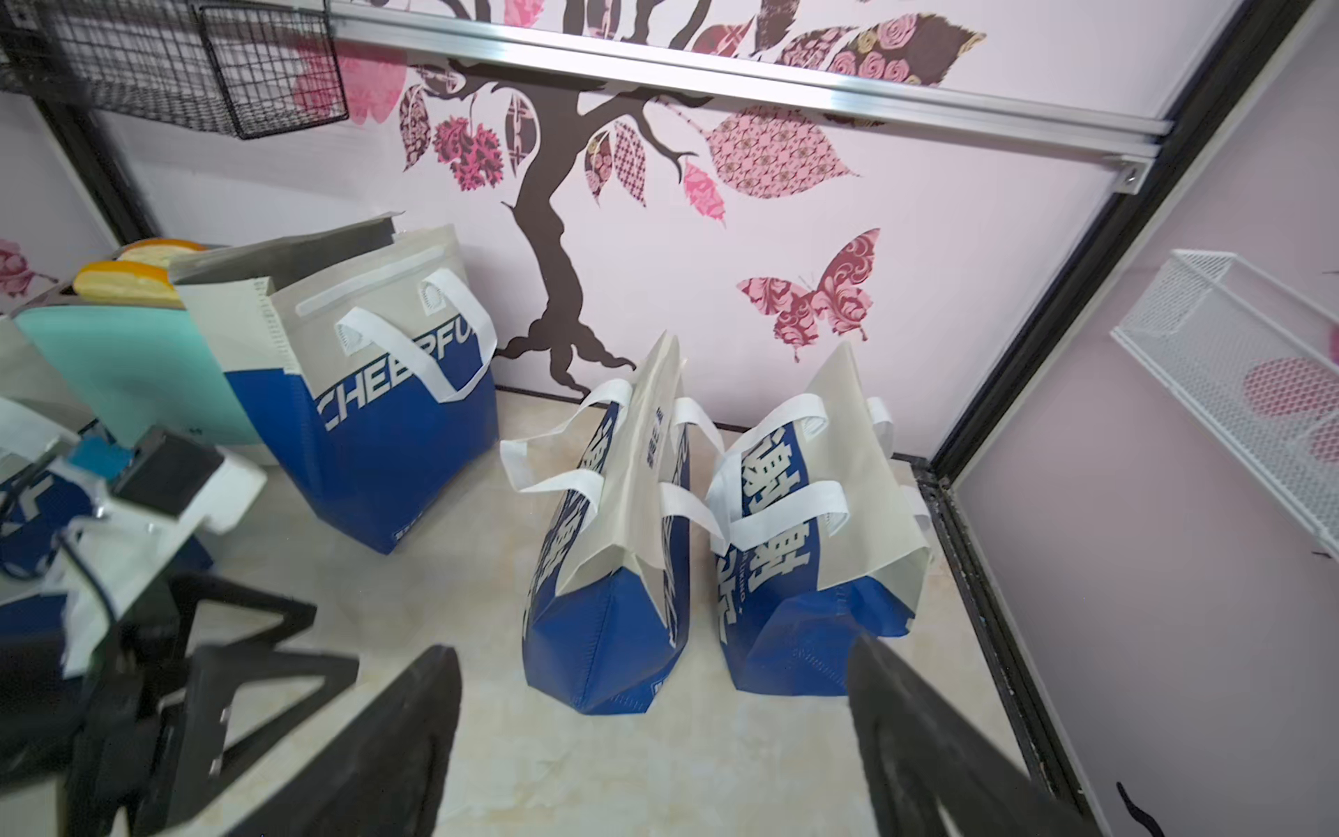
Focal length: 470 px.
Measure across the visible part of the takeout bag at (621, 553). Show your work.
Physical size ≈ 27.5 cm
Endpoints: (604, 384), (638, 712)
Apparent size = √((638 − 604)² + (712 − 384)²) = 330 px
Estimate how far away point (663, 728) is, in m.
0.42
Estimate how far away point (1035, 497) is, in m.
0.57
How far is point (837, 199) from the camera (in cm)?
54.7
